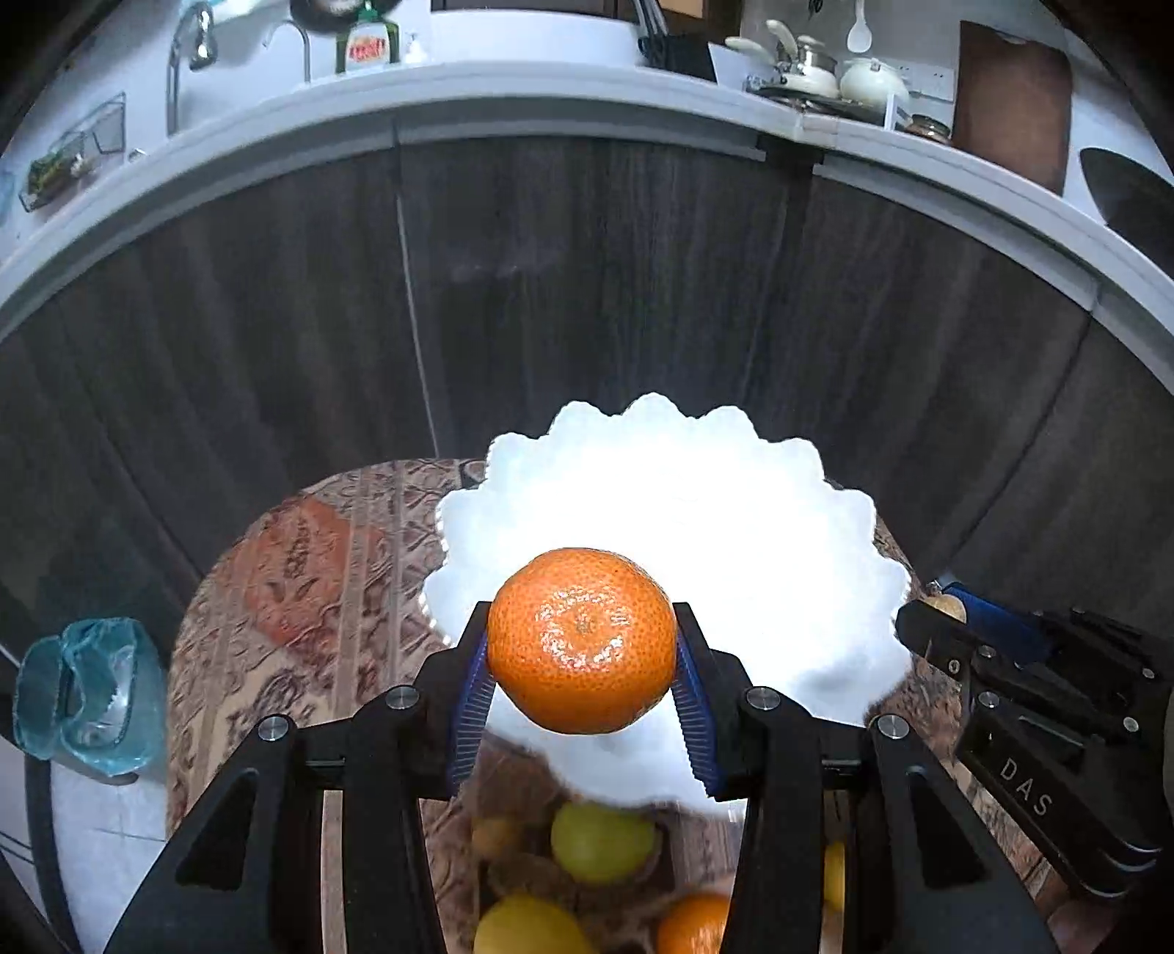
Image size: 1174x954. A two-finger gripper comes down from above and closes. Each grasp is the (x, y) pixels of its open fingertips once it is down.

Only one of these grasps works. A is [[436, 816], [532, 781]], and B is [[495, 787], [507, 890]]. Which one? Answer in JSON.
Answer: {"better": "B", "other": "misses"}

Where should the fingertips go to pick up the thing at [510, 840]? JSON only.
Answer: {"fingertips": [[490, 878], [511, 797]]}

